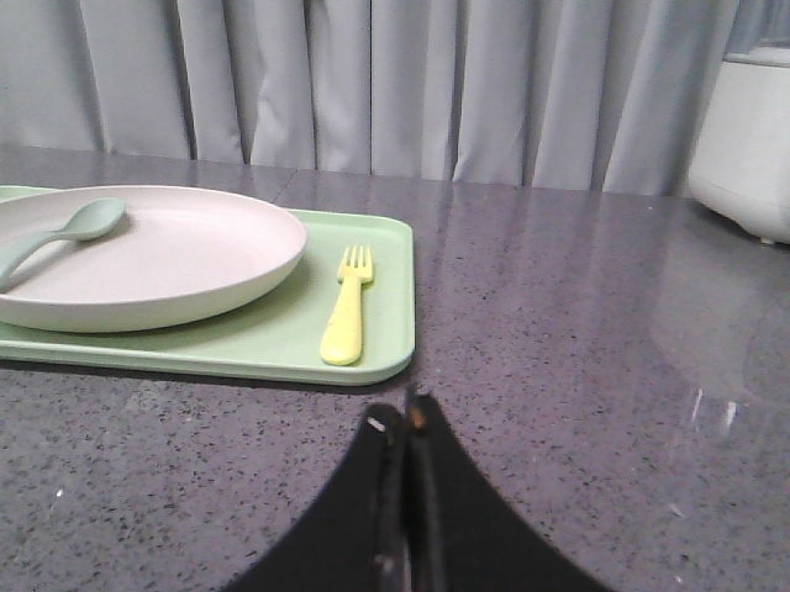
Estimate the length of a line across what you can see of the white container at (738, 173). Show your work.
Physical span ≈ 16.3 cm
Opposite edges: (739, 54), (739, 223)
Span in pixels = 223 − 54 = 169 px
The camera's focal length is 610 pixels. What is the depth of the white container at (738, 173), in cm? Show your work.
Distance from the camera = focal length × physical span ÷ span in pixels = 610 × 16.3 ÷ 169 = 58.8 cm
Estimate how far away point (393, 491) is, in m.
0.082
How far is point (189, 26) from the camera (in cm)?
68.0
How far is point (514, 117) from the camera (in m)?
0.709
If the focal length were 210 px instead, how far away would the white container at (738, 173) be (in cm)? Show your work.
Distance from the camera = focal length × physical span ÷ span in pixels = 210 × 16.3 ÷ 169 = 20.3 cm
